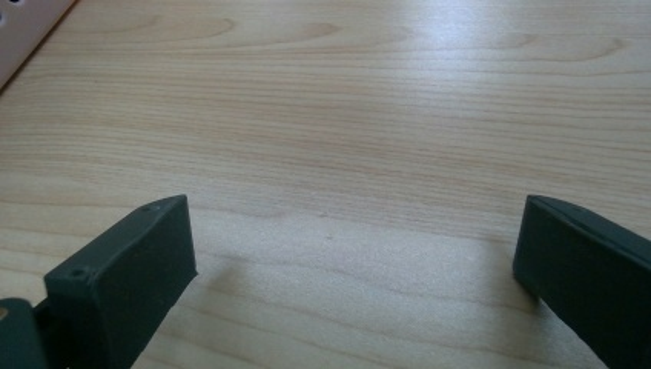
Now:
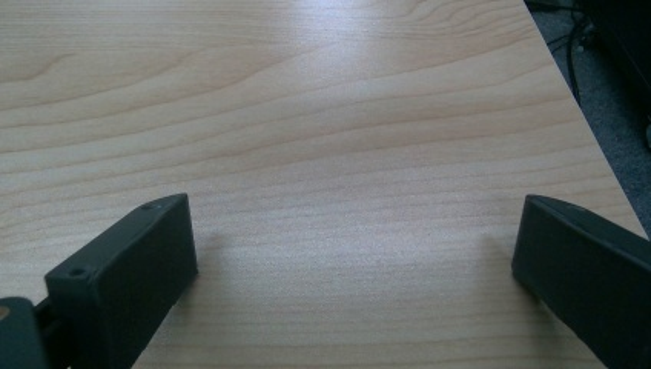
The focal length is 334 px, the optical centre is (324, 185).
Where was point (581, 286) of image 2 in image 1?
on the gripper
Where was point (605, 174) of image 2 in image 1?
out of view
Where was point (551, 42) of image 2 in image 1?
out of view
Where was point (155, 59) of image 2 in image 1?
out of view
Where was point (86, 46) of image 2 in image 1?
out of view
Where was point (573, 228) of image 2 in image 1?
on the gripper
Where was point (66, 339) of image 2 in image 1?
on the gripper
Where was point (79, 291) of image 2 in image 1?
on the gripper
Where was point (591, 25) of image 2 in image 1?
out of view
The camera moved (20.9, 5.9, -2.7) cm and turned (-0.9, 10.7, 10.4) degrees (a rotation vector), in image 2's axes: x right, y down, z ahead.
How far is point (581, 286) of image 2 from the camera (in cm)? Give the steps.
In image 1: it moves with the camera, so can't triangulate
Depth by eye ≈ 6.8 cm
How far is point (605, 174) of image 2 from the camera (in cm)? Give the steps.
In image 1: out of view, so can't triangulate
Depth by eye ≈ 11.4 cm
